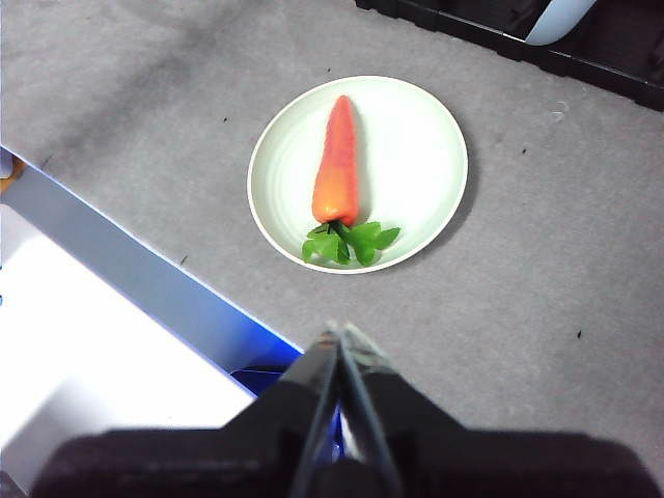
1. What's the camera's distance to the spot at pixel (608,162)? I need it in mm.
398 millimetres
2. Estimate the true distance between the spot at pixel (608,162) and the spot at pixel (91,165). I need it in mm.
503 millimetres
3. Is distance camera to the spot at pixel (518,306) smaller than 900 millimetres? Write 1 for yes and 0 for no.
1
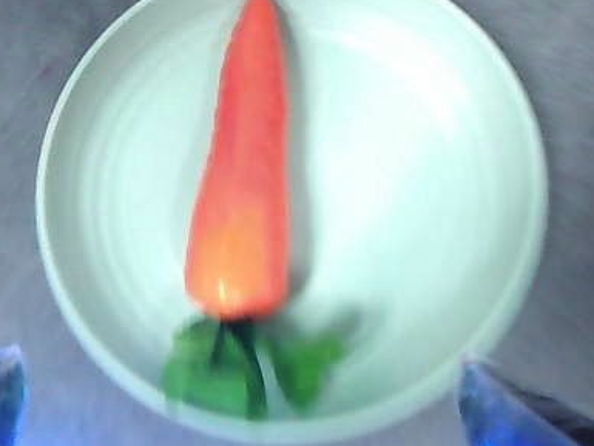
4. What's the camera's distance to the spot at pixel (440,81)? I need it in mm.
290 millimetres
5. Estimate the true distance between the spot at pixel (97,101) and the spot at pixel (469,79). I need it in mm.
151 millimetres
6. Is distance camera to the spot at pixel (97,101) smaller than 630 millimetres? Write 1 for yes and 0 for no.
1
